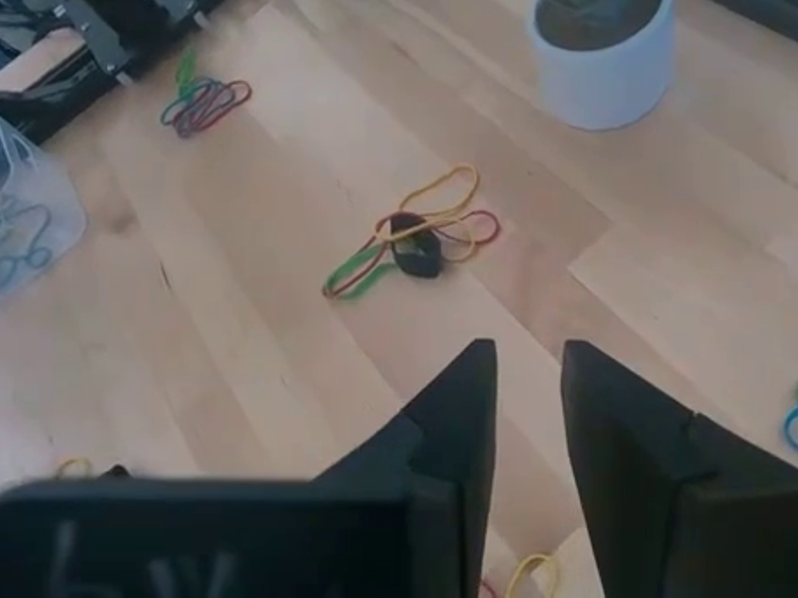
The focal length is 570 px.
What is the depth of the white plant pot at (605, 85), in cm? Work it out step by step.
Real span ≈ 9.2 cm
Opposite edges: (539, 72), (673, 38)
Apparent span = √((673 − 539)² + (72 − 38)²) = 138 px
Depth = focal length × real span / apparent span = 570 × 9.2 / 138 = 38.0 cm
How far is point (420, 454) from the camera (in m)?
0.06
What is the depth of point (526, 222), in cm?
40.9
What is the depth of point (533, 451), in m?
0.34
